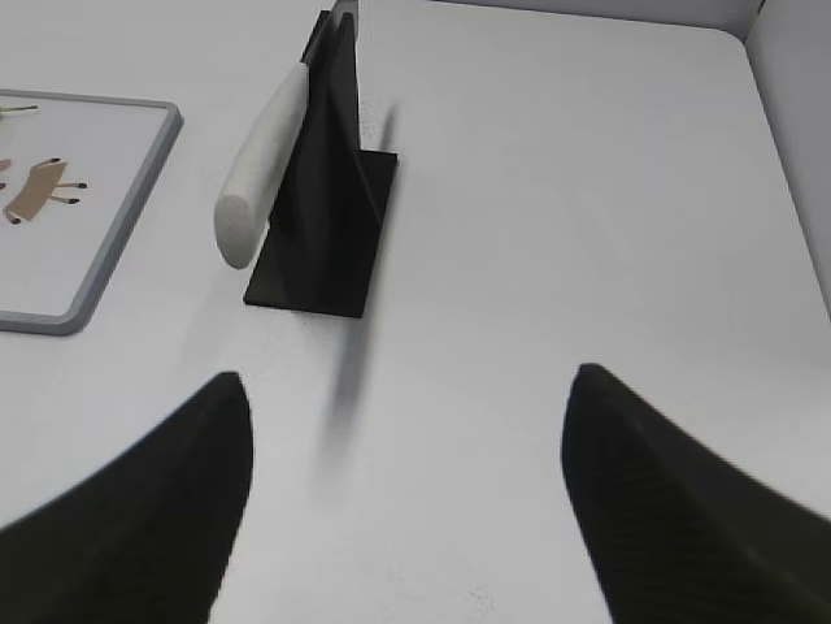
Before I do anything, I need to know how wide the pale handle is. ~2.4 centimeters
